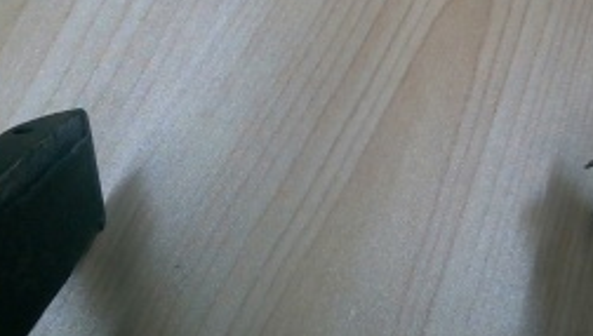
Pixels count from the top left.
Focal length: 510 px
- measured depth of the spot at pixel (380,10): 10.9 cm
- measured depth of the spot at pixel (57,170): 7.1 cm
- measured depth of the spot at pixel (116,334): 8.8 cm
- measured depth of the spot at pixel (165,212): 9.5 cm
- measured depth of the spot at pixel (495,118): 10.0 cm
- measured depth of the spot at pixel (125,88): 10.4 cm
